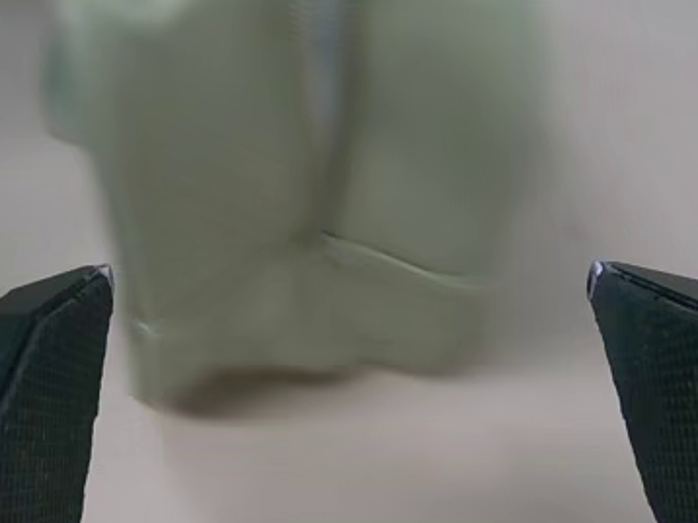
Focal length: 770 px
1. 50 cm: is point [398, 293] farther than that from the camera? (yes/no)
no
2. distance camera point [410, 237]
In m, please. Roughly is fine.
roughly 0.18 m
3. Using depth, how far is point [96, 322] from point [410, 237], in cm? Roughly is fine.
roughly 10 cm
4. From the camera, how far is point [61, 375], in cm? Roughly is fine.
roughly 8 cm
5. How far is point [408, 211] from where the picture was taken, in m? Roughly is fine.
roughly 0.18 m
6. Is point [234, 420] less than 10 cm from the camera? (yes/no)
no
